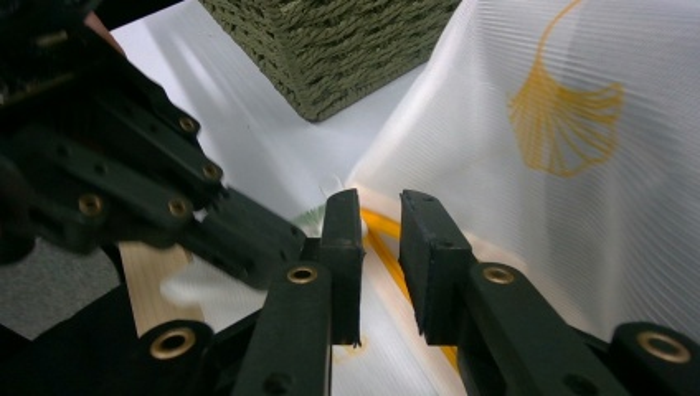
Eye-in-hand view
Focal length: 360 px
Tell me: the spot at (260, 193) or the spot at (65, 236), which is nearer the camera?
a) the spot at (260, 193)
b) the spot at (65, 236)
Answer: b
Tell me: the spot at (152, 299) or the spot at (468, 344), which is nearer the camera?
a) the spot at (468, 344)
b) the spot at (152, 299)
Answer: a
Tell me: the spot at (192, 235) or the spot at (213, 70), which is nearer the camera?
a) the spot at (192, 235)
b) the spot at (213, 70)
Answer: a
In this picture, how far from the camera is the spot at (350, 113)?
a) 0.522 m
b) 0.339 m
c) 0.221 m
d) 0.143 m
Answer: c
